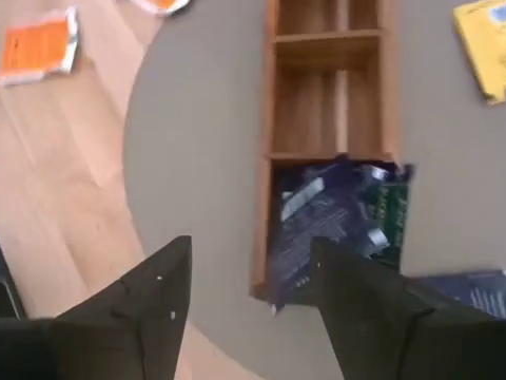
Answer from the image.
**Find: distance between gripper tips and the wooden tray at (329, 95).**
approx. 6.9 inches

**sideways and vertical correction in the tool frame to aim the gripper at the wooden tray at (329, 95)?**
2.6 inches right, then 1.3 inches up

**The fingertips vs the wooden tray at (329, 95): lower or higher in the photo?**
lower

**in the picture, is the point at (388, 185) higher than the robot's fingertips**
yes

